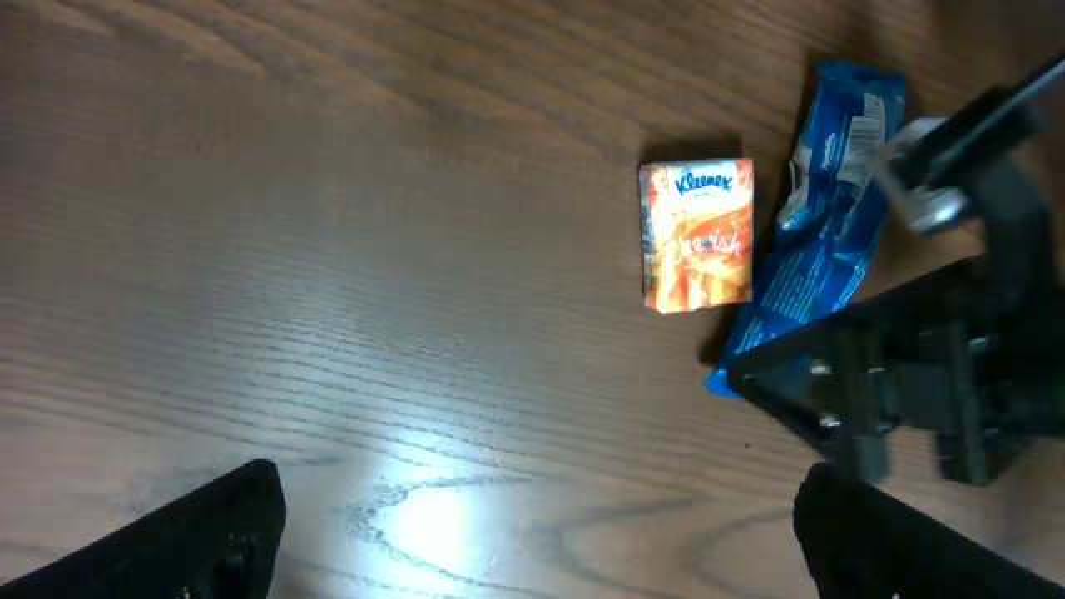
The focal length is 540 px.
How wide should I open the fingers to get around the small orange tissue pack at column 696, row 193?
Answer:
56 millimeters
